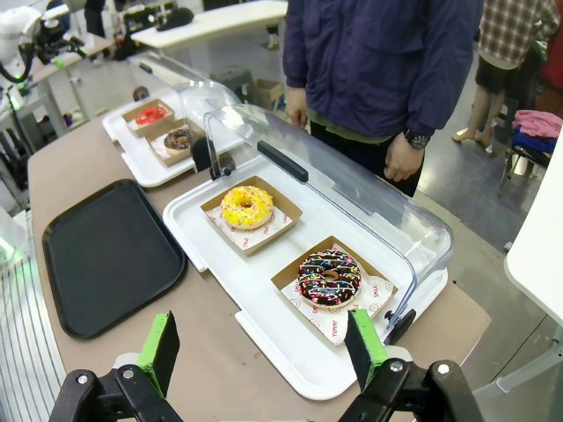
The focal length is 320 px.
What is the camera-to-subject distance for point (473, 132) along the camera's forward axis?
1.905 metres

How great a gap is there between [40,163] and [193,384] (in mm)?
884

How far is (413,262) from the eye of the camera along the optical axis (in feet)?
1.057

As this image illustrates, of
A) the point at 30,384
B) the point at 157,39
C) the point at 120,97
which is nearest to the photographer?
the point at 30,384

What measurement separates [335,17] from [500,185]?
5.671 ft

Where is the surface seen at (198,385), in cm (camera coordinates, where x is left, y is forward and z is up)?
(11.5, 42.1, -24.2)

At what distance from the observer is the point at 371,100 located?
0.570 m

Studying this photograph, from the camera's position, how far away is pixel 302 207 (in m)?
0.600

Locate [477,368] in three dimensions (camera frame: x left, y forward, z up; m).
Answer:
(-0.850, 1.073, -0.627)

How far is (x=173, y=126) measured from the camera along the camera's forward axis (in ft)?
2.739

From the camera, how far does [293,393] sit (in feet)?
1.259

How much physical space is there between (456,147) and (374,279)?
1941 millimetres

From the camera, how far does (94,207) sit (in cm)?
66.3

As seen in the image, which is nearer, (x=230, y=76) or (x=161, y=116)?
(x=161, y=116)

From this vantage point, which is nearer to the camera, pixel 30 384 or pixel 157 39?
pixel 30 384

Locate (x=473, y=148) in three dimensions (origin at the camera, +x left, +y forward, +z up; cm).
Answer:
(-137.9, 191.9, 51.0)

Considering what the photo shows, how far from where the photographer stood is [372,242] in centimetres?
52.3

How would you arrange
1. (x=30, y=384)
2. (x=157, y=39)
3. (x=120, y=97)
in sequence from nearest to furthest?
(x=30, y=384)
(x=157, y=39)
(x=120, y=97)

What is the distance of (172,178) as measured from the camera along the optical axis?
2.351 feet

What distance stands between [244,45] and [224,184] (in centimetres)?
299.9

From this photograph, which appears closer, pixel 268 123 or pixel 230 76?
pixel 268 123

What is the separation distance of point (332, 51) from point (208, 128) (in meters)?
0.290

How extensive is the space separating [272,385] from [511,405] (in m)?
1.240
